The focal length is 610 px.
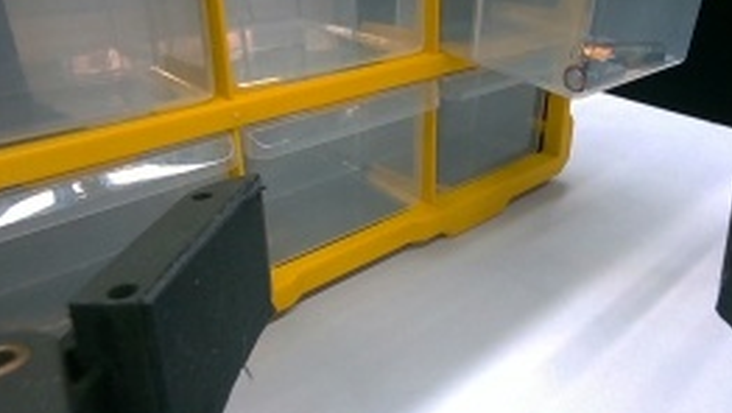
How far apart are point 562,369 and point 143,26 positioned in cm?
23.4

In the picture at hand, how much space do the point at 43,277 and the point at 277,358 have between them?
0.104 meters

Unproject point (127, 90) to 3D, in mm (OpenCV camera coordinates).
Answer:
(-90, -45, 242)

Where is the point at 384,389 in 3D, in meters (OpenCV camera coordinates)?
(0.009, 0.082, 0.280)

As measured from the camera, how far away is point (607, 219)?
40.5 centimetres

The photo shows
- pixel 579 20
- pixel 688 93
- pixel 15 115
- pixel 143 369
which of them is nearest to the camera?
pixel 143 369

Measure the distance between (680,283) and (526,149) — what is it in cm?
14.2

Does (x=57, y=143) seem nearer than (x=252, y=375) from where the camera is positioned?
Yes

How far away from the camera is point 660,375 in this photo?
0.907 ft

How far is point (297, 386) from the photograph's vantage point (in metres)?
0.283

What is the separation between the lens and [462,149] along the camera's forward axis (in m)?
0.383

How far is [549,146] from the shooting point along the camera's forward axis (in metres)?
0.432

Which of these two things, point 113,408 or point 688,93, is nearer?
point 113,408

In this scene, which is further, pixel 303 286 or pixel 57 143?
pixel 303 286

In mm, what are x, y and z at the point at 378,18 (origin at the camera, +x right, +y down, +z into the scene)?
(7, -96, 304)

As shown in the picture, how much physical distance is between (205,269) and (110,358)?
0.048ft

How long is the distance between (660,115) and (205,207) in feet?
1.988

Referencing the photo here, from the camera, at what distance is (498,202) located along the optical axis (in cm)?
40.6

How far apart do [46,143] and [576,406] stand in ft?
0.775

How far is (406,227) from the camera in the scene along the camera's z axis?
0.359 meters

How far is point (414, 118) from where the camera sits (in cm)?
34.3

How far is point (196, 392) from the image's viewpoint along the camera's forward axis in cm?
7.8

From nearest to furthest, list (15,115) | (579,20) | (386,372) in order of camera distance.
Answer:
(15,115), (579,20), (386,372)
